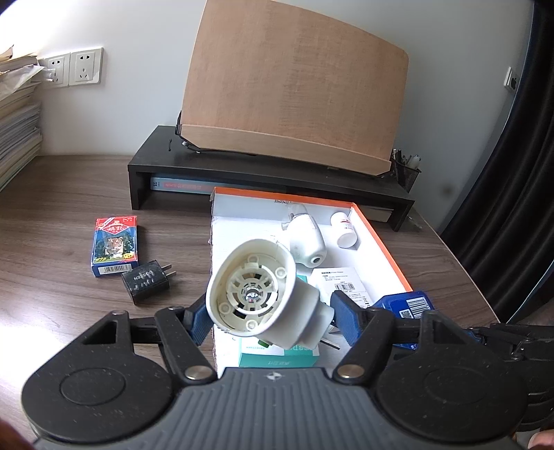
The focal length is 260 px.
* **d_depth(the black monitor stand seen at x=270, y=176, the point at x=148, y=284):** 4.9 inches
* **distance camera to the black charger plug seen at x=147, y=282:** 9.4 inches
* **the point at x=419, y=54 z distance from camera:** 17.2 inches
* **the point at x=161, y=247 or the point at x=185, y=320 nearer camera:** The point at x=185, y=320
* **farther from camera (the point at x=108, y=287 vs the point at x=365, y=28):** The point at x=365, y=28
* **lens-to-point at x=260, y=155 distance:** 16.1 inches
